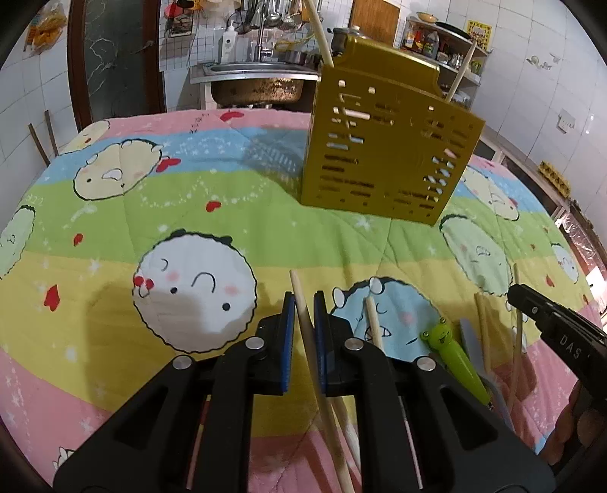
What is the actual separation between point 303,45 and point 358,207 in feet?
4.86

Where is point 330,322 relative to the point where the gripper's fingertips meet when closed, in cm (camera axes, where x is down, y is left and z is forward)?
(-0.1, -1.1, -3.7)

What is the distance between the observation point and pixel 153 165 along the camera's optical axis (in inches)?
9.01

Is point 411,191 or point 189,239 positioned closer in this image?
point 189,239

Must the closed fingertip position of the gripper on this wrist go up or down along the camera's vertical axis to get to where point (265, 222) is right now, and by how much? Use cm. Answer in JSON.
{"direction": "up", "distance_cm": 5.1}

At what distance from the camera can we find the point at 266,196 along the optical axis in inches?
8.46

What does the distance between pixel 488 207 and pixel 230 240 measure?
36.4 centimetres

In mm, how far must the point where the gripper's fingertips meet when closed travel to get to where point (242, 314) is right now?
42

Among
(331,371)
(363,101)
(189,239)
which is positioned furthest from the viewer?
(189,239)

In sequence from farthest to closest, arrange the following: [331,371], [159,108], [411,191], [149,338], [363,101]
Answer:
[159,108]
[411,191]
[363,101]
[149,338]
[331,371]

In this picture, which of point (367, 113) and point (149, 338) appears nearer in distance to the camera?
point (149, 338)

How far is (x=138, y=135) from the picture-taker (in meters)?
0.27

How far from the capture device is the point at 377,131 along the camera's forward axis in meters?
0.16

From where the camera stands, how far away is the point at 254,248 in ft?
0.58

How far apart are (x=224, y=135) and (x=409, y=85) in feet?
0.79

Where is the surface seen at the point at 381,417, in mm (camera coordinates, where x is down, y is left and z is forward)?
(44, -20, 44)

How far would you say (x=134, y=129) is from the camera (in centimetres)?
28.6

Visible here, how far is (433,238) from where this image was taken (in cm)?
21.2

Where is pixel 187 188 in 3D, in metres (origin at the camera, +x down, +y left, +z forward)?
(-0.053, 0.115, 0.209)

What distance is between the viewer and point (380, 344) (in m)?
0.13

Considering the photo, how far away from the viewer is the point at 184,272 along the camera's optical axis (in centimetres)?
15.2

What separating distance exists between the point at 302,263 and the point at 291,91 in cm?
105.1

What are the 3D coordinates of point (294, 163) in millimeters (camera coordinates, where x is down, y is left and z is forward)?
(-90, 10, 260)

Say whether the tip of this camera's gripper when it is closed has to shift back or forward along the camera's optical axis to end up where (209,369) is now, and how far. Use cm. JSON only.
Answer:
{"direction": "back", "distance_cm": 6.2}

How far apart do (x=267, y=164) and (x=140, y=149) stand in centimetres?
19.1

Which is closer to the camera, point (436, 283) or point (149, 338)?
point (149, 338)

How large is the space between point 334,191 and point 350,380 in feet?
0.56
